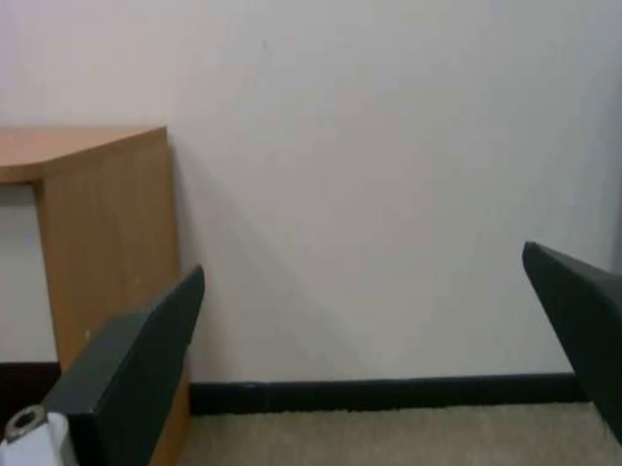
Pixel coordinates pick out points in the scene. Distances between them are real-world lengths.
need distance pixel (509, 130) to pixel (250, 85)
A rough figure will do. approximately 47 cm
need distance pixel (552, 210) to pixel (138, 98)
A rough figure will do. approximately 77 cm
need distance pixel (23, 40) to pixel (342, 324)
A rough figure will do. approximately 68 cm
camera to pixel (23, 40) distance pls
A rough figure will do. approximately 69 cm
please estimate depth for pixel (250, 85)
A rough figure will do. approximately 69 cm
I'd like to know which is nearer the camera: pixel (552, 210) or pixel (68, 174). pixel (68, 174)
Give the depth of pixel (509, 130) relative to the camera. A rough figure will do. approximately 69 cm
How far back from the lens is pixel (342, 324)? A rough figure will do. approximately 78 cm
